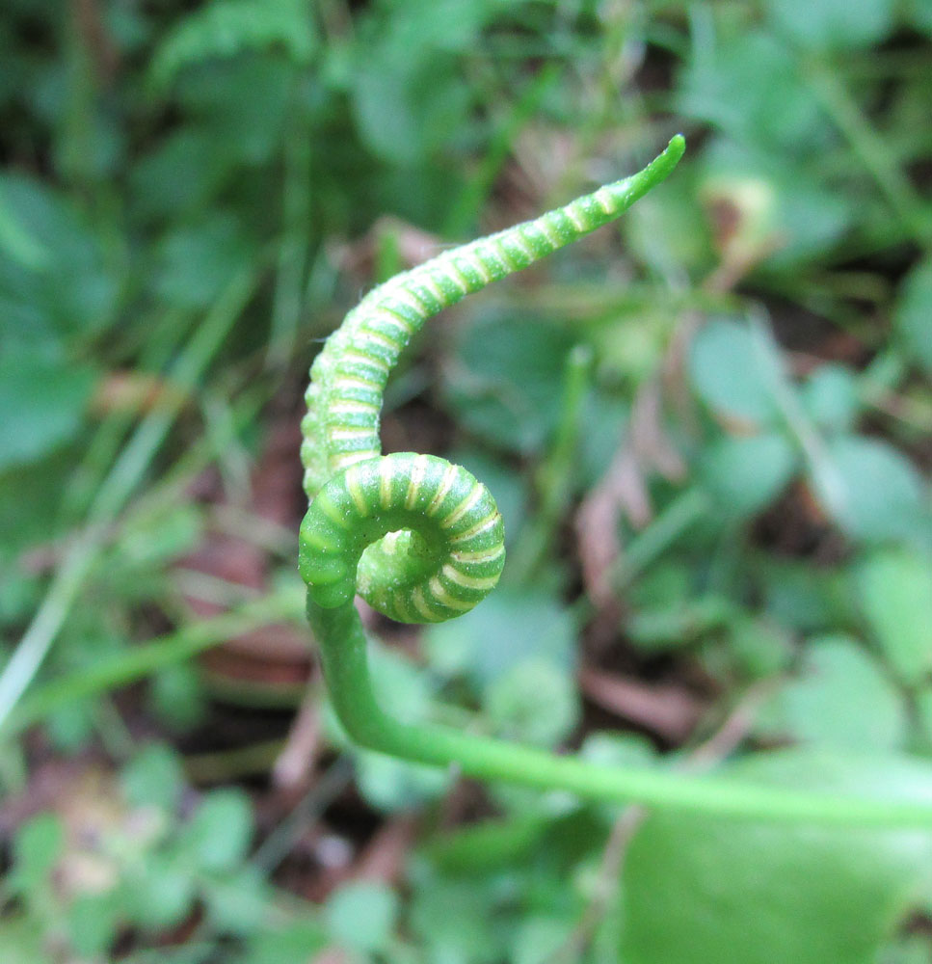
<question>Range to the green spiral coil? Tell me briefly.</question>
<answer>It's 64 mm away.</answer>
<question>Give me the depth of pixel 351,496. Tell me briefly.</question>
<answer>Roughly 64 mm.</answer>
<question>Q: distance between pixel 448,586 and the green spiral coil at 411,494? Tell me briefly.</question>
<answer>About 5 mm apart.</answer>
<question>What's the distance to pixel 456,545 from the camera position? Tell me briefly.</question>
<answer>I'd say 66 mm.</answer>
